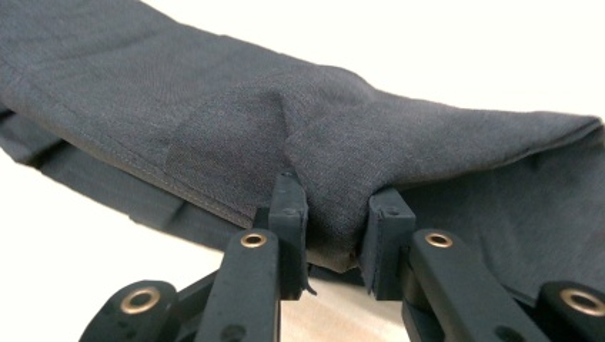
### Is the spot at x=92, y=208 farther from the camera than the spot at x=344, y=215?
Yes.

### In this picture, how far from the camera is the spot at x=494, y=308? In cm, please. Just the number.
5.3

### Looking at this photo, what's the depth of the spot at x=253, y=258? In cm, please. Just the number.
6.7

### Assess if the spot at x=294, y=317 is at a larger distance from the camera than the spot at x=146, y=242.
No.

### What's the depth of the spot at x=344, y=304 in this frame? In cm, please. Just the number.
15.4

